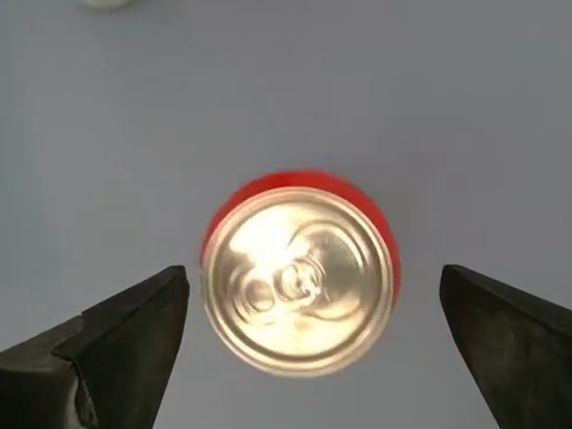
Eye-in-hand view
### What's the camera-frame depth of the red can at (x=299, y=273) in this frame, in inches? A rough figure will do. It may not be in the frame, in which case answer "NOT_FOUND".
5 in

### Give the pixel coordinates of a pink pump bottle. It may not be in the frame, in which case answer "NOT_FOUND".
NOT_FOUND

